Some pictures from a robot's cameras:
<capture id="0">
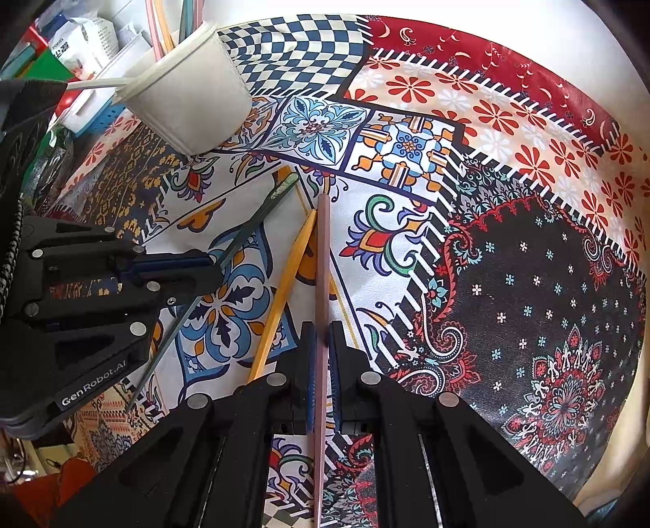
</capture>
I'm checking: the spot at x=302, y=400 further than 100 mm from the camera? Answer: no
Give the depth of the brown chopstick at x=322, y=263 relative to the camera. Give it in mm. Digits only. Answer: 134
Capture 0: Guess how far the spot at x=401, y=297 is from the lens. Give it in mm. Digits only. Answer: 125
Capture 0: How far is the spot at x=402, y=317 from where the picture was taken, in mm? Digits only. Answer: 123
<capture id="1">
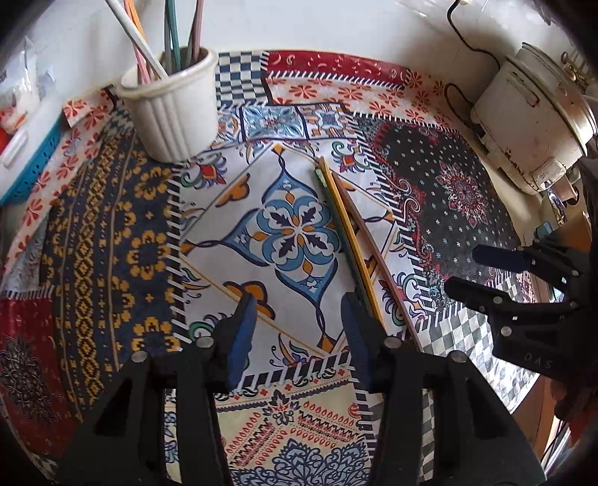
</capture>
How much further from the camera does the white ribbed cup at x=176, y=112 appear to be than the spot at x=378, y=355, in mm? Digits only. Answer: 74
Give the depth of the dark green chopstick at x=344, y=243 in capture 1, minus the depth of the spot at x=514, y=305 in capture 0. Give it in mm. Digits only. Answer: 79
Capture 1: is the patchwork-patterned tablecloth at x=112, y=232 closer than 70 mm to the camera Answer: no
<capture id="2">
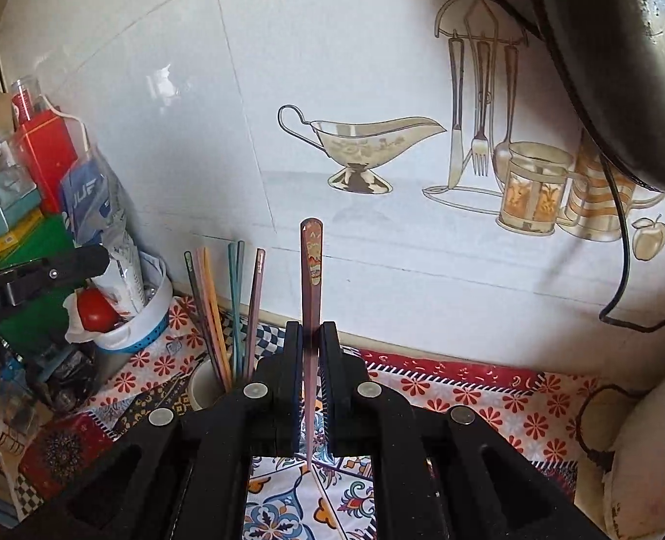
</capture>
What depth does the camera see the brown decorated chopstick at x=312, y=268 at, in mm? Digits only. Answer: 101
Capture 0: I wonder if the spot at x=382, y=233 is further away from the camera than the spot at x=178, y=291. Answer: yes
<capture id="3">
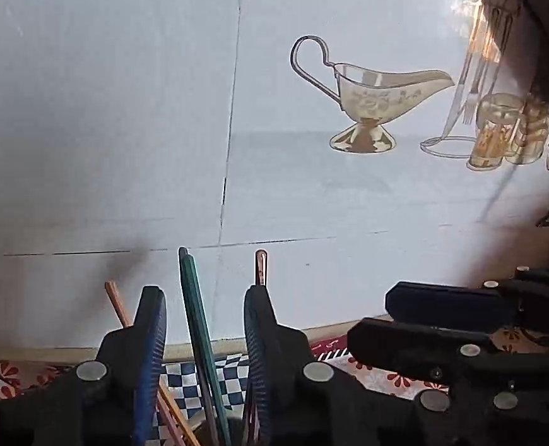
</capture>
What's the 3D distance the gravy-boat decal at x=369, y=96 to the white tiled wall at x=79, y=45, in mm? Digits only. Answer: 186
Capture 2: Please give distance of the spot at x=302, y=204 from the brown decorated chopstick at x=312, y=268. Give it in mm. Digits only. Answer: 197
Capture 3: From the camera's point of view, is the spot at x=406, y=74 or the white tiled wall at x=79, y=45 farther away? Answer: spot at x=406, y=74
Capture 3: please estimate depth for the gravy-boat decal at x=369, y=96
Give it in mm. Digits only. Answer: 249
